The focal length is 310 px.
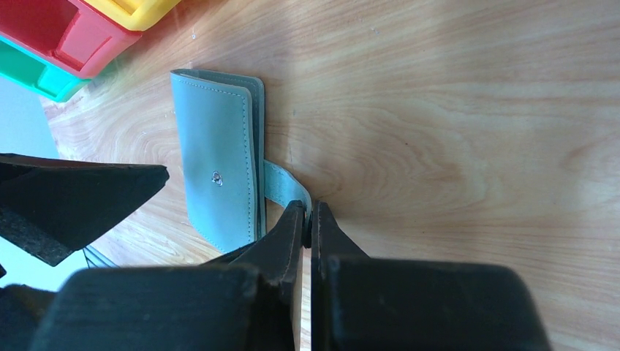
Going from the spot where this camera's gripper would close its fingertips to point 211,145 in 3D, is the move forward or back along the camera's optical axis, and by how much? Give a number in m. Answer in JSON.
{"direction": "forward", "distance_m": 0.023}

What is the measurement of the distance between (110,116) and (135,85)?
0.091 metres

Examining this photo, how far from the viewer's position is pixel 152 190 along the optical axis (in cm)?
19.7

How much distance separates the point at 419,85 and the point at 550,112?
0.038m

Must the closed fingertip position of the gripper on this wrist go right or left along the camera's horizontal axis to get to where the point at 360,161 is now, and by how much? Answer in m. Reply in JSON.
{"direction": "right", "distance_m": 0.028}

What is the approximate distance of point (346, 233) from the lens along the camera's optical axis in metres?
0.145

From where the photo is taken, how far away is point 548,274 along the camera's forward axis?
0.309ft

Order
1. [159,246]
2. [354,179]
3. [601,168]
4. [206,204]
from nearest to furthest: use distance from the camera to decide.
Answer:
1. [601,168]
2. [354,179]
3. [206,204]
4. [159,246]

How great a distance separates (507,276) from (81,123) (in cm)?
50.4

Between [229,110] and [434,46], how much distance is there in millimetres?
97

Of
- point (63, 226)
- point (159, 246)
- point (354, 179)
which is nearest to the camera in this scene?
point (354, 179)

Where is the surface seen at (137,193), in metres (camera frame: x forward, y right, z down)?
(0.189, -0.102, 0.012)

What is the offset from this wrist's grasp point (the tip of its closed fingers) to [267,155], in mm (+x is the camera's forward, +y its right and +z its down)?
(20, -15, -28)

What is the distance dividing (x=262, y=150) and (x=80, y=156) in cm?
44.6

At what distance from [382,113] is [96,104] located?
354 millimetres

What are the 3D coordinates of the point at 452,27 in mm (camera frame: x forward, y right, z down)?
(94, 44, -44)

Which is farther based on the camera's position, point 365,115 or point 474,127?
point 365,115

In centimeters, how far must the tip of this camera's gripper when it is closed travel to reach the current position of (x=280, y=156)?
3.1

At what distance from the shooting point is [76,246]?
0.169 meters

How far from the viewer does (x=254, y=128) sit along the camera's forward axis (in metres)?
0.159

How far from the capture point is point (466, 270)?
3.4 centimetres

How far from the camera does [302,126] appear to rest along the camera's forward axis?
147 mm

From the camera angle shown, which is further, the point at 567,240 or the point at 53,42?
the point at 53,42

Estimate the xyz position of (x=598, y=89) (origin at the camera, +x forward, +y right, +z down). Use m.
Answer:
(0.077, 0.072, -0.021)

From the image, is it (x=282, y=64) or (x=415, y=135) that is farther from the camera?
(x=282, y=64)

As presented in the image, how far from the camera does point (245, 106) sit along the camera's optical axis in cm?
14.8

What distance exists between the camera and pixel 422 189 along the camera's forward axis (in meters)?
0.115
